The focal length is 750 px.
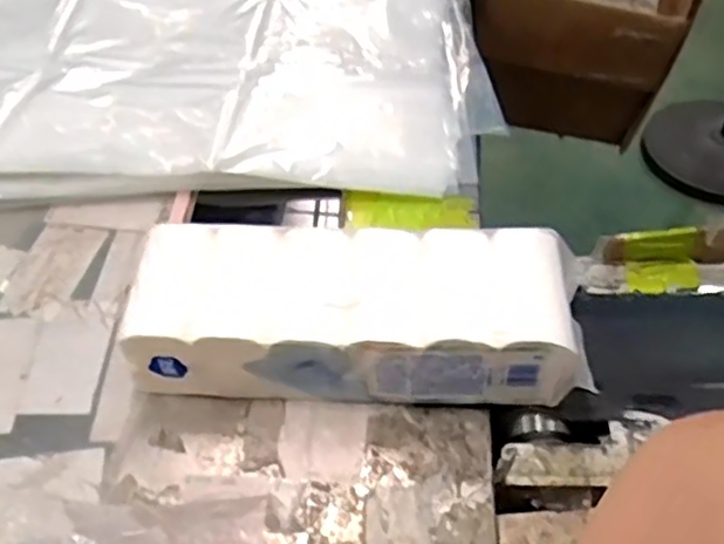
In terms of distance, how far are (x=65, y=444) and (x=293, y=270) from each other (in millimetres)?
248

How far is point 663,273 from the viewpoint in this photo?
0.73 m

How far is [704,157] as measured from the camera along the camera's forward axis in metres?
1.95

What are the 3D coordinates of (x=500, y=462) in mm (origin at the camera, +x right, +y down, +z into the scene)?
(116, 159, 623)

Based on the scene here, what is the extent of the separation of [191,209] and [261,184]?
8.8cm

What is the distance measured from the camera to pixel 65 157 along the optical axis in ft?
2.75

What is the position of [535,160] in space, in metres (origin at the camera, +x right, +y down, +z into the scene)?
(0.431, -0.277, 1.845)

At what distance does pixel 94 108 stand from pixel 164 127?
0.324ft

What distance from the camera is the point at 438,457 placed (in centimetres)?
62.9

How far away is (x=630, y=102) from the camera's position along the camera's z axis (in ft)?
4.01

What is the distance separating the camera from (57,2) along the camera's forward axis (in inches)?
40.02

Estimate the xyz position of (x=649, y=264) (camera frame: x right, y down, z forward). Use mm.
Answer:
(284, -8, 737)

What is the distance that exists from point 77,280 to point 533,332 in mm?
456

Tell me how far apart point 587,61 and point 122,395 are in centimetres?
87.2

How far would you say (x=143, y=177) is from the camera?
81.3 centimetres

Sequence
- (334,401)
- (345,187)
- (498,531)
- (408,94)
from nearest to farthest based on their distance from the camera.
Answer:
1. (498,531)
2. (334,401)
3. (345,187)
4. (408,94)

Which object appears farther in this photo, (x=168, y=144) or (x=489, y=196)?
(x=489, y=196)

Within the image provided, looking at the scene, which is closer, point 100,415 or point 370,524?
point 370,524

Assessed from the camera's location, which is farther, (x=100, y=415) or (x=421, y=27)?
(x=421, y=27)

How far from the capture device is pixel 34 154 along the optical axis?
33.26 inches

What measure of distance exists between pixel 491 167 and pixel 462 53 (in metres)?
0.91

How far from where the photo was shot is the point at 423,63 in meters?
0.94

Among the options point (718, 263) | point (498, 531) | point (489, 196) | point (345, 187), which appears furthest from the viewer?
point (489, 196)
